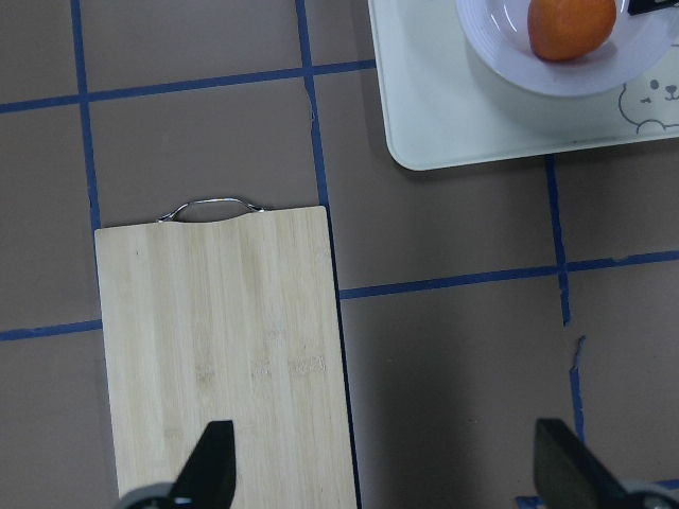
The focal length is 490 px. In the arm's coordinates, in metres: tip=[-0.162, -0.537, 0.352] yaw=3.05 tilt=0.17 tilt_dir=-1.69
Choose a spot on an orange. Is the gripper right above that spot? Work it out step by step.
Orange: pixel (567, 29)
Where the gripper would land: (356, 331)
Error right in the picture ≈ 0.197 m
Error up in the picture ≈ 0.280 m
Picture right, in the arm's axes = (cos(yaw), sin(yaw)) = (cos(3.05), sin(3.05)) = (-0.996, 0.091)
Picture up, in the arm's axes = (-sin(yaw), cos(yaw)) = (-0.091, -0.996)
Move = error right × picture right + error up × picture up = 0.197 × (-0.996, 0.091) + 0.280 × (-0.091, -0.996) = (-0.222, -0.261) m
Goal = tip + move = (-0.162, -0.537) + (-0.222, -0.261) = (-0.384, -0.798) m
Distance to move = √((-0.222)² + (-0.261)²) = 0.343 m
Lined up (within 0.02 m)? 0.343 ≥ 0.02, so no
